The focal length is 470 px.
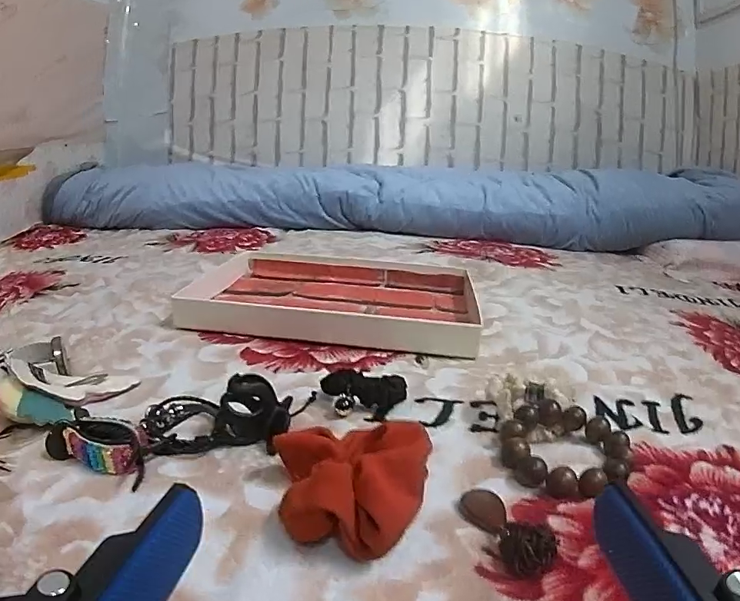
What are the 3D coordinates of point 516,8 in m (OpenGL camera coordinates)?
(0.453, 0.960, -1.277)

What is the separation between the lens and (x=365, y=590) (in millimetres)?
173

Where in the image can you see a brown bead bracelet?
[556, 446]

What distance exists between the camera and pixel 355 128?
4.779 ft

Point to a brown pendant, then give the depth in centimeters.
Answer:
(489,509), 22.6 centimeters

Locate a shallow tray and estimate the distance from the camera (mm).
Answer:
(329, 323), 467 mm

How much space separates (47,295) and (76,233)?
69.0 cm

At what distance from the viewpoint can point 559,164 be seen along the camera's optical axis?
1.411 metres

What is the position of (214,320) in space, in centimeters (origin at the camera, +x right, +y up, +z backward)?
(-16.5, -1.9, -48.6)

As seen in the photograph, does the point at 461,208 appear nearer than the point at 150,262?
No

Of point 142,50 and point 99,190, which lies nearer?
point 99,190

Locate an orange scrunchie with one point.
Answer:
(356, 486)

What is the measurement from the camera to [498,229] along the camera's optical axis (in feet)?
3.445

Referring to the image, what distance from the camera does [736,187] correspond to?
92.4 cm

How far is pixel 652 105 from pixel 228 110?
1.427 m

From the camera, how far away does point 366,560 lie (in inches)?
7.47

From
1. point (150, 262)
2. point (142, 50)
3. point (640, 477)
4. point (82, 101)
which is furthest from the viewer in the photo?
point (142, 50)

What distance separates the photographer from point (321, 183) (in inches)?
43.90

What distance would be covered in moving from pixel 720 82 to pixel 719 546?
1.565 metres

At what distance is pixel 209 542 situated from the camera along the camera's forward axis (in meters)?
0.193

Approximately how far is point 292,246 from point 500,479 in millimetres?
740
